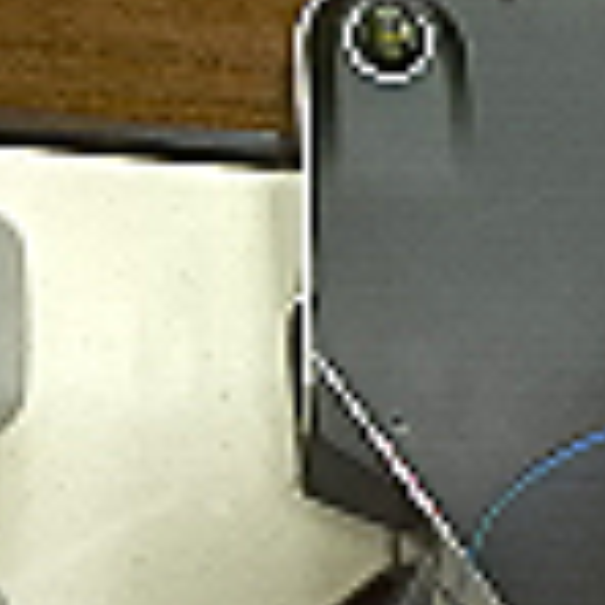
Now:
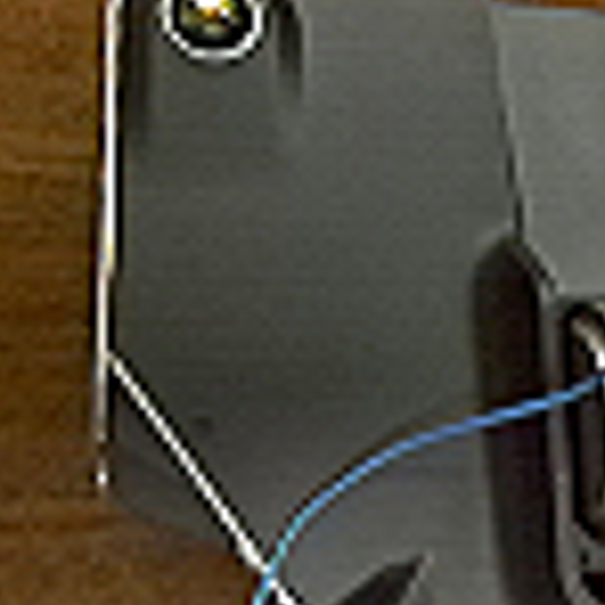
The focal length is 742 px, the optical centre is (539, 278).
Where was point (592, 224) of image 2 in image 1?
out of view
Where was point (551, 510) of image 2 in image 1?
out of view
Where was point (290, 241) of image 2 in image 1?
[468, 247]
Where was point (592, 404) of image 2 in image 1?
out of view
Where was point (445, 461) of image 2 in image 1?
out of view
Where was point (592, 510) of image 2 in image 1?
out of view
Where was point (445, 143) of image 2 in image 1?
[604, 150]
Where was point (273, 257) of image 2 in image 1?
[454, 263]
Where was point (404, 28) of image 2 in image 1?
[560, 42]
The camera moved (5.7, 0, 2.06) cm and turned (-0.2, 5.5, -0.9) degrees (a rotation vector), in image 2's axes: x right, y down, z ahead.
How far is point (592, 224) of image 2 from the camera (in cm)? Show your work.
Match in image 1: out of view, so can't triangulate
Estimated depth ≈ 52.9 cm
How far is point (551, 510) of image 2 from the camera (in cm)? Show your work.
Match in image 1: out of view, so can't triangulate
Estimated depth ≈ 40.3 cm
